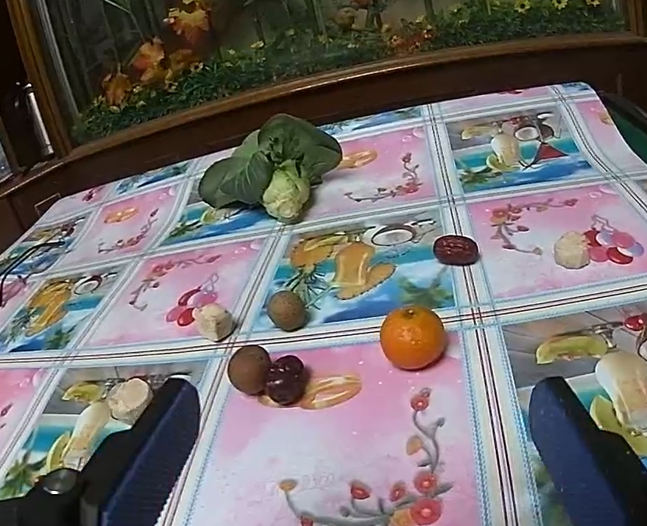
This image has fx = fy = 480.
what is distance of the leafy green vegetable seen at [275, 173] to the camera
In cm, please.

40.7 cm

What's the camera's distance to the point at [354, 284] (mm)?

305 mm

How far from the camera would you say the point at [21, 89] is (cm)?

136.5 cm

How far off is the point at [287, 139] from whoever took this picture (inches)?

16.5 in

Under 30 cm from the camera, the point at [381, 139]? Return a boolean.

false

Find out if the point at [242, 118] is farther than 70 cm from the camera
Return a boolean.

true

